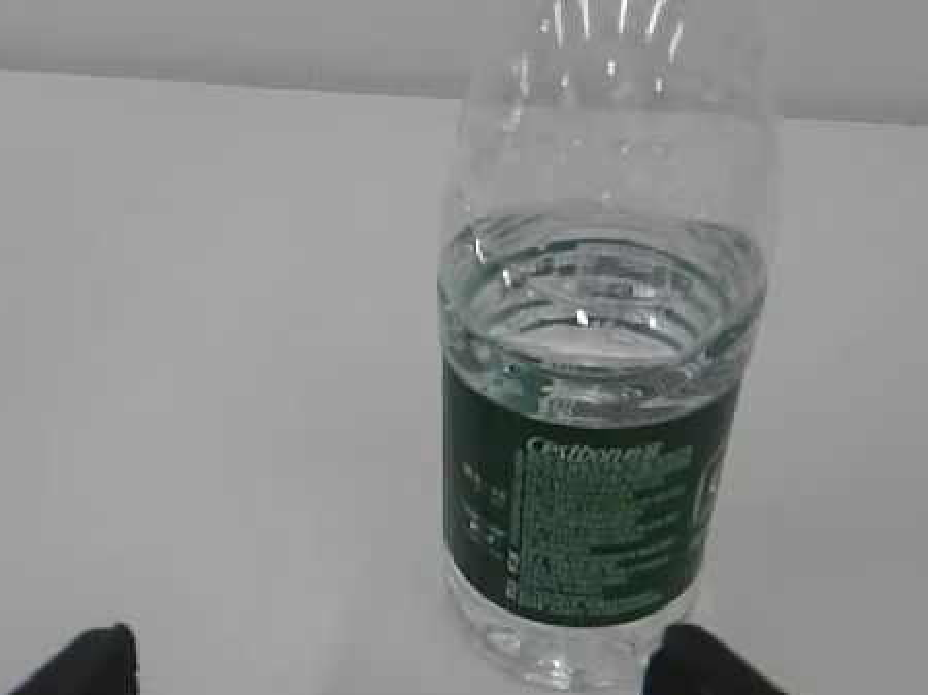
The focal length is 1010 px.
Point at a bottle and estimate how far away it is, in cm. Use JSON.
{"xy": [574, 545], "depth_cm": 19.4}
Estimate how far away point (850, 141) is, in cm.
43.0
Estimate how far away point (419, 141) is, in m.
0.45
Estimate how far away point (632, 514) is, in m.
0.19
